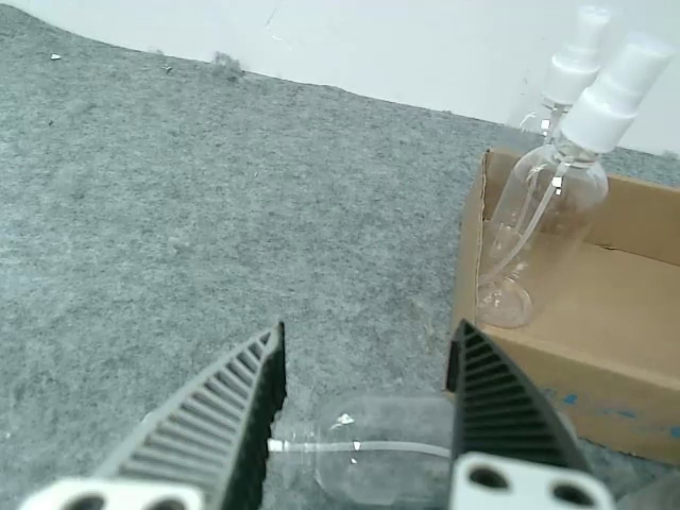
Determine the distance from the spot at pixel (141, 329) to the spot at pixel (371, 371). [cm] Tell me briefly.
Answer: 11.6 cm or so.
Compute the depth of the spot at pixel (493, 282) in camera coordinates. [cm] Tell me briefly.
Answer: 27.9 cm.
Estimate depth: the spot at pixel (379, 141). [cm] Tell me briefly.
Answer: It's 40.3 cm away.
